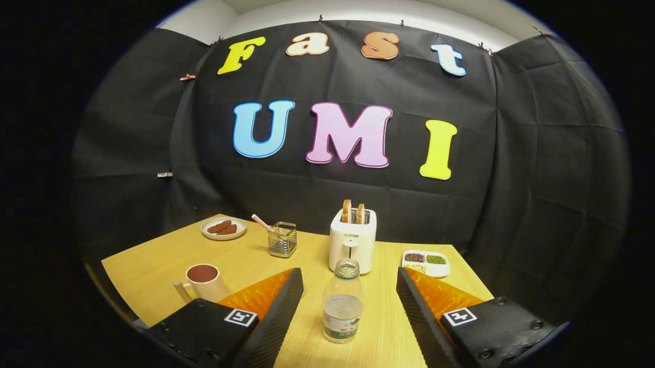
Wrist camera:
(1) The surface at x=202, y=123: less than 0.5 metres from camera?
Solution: no
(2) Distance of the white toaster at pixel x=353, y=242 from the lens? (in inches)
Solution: 18.3 inches
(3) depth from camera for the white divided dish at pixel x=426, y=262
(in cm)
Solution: 48.4 centimetres
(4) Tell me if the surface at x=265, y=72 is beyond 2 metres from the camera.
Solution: no
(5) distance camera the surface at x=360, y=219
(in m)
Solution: 0.535 metres
